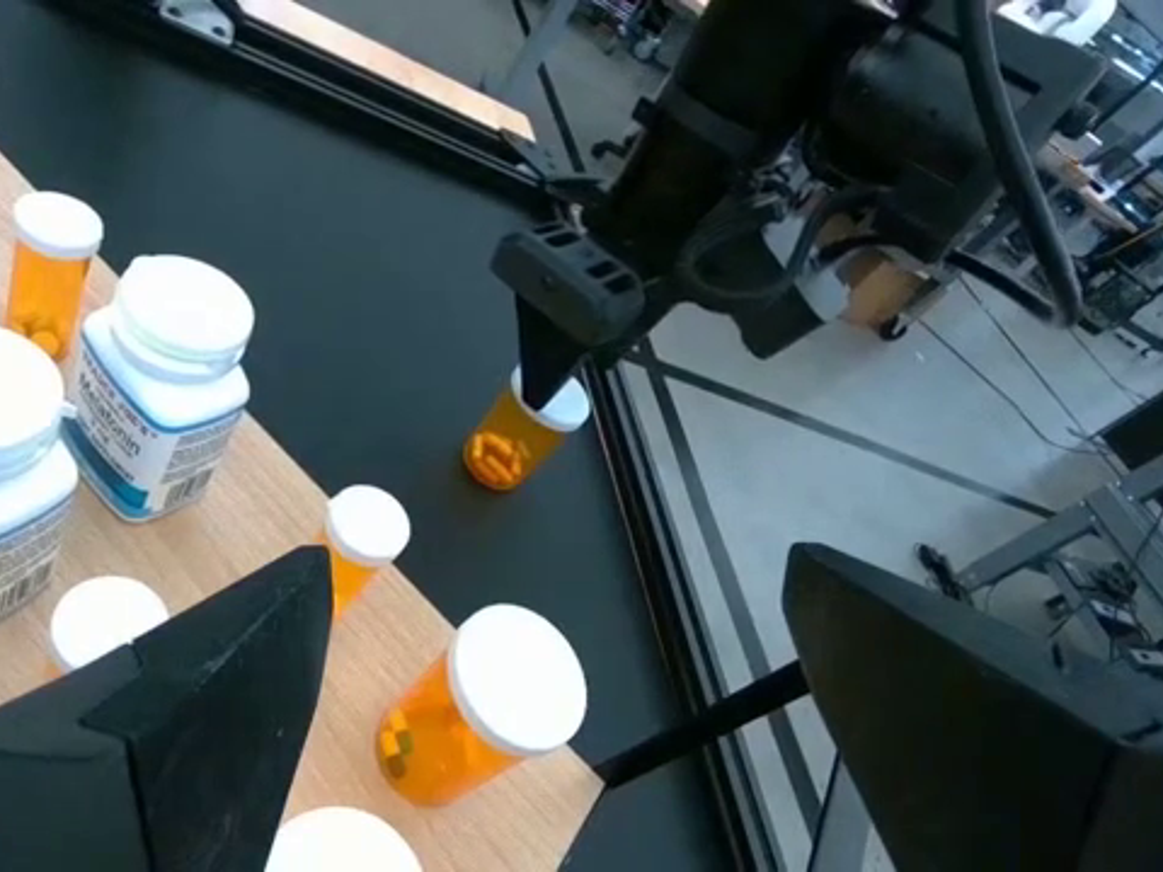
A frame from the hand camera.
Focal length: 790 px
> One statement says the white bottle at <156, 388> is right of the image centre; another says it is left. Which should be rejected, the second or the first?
the first
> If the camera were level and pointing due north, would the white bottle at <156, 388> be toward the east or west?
west
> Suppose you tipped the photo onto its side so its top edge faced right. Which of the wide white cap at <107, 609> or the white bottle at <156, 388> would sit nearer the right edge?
the white bottle
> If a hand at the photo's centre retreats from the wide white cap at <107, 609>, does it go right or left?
right
